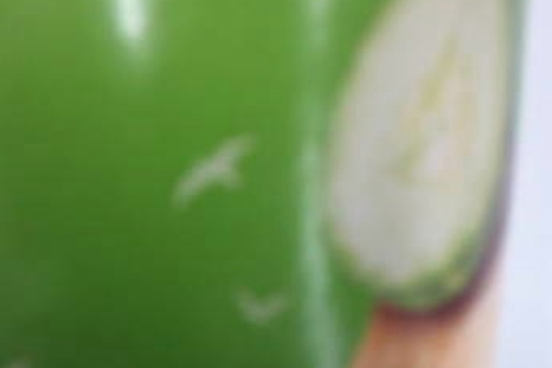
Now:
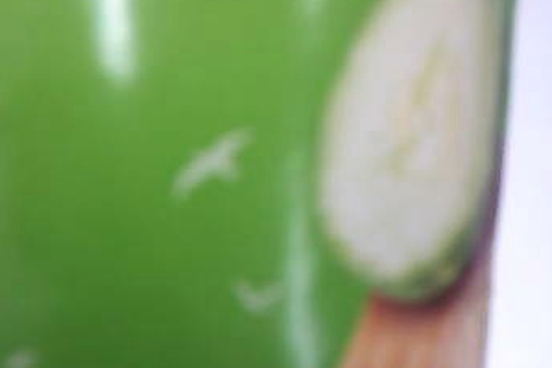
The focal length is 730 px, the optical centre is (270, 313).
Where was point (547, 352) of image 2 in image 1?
out of view
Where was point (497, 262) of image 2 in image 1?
out of view
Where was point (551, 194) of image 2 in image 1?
out of view
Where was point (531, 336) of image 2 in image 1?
out of view
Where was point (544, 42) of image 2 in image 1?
out of view
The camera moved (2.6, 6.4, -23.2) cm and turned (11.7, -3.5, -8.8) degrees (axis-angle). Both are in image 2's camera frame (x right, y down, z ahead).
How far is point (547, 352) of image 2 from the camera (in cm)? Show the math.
Same point in image 1: out of view, so can't triangulate
Depth by eye ≈ 33.7 cm
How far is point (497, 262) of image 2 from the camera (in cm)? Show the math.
Same point in image 1: out of view, so can't triangulate
Depth by eye ≈ 33.8 cm
